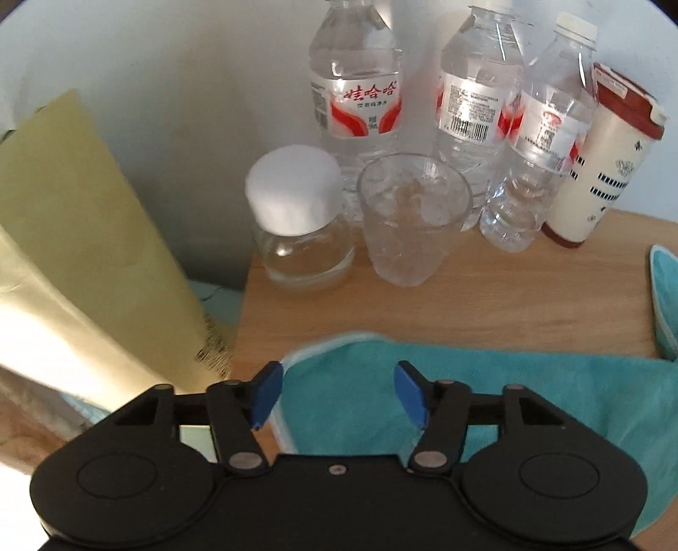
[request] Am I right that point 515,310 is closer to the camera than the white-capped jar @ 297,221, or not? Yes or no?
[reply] no
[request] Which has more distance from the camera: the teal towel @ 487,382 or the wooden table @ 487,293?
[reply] wooden table
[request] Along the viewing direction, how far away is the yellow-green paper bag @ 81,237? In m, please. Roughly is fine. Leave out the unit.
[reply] 0.16
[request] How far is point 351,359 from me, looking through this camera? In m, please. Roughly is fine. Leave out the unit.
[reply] 0.24
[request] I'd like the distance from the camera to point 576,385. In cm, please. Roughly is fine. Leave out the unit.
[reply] 21
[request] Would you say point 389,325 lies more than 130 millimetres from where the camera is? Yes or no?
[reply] yes
